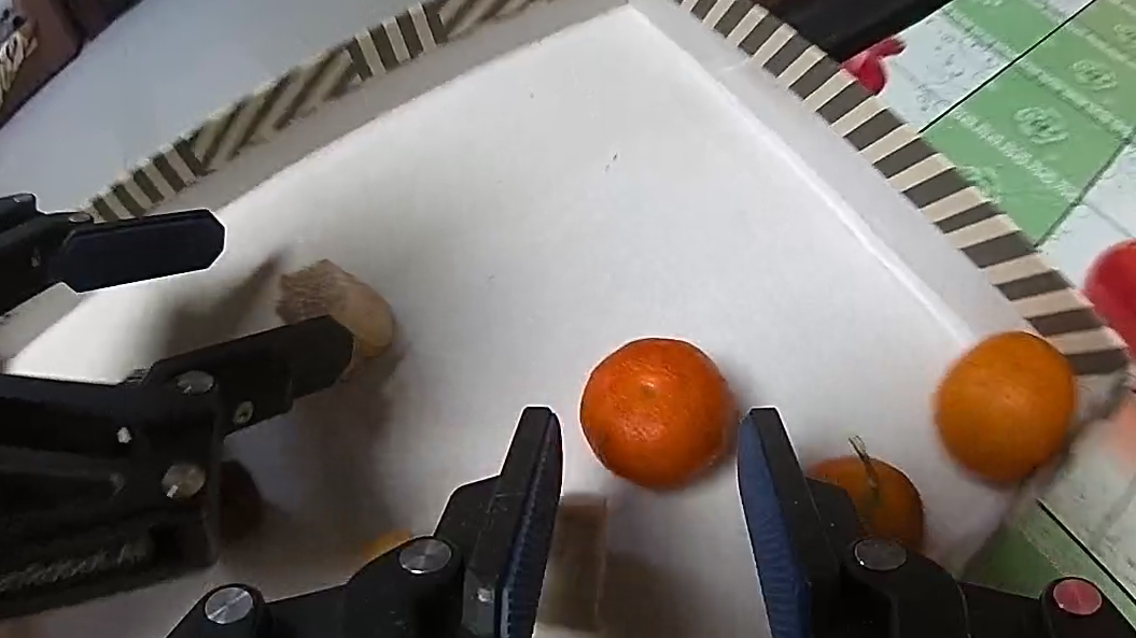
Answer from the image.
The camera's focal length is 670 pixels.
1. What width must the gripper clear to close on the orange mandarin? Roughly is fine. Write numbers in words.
Three centimetres.
